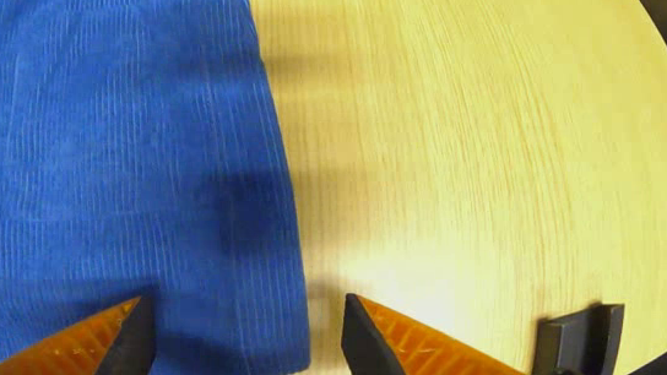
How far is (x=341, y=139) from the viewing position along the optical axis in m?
0.177

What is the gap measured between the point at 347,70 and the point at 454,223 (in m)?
0.097

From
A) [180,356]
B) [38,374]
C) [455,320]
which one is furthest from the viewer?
[455,320]

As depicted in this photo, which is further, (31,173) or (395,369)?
(31,173)

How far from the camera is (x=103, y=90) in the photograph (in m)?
0.160

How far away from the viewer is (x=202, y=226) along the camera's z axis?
0.153 metres

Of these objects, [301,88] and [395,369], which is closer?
[395,369]

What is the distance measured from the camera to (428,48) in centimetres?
19.8

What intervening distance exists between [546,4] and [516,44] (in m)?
0.074

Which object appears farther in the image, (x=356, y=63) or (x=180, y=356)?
(x=356, y=63)

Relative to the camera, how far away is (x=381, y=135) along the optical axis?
180mm

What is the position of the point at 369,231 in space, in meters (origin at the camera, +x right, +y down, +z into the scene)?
(0.016, 0.021, 0.168)

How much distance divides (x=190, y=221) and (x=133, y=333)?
0.059 m

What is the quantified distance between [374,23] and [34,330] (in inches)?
9.62

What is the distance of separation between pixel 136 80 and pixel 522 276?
0.708 ft

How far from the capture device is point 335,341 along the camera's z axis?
0.157m

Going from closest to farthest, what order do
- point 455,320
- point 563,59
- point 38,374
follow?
point 38,374 → point 455,320 → point 563,59

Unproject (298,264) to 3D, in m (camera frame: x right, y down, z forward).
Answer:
(-0.013, 0.036, 0.158)

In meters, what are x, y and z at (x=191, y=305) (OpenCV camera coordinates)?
(-0.055, 0.055, 0.144)

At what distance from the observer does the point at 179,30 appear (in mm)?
175

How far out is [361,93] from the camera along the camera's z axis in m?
0.184

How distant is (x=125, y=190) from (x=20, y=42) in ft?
0.439

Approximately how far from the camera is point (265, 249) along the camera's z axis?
15.6 centimetres
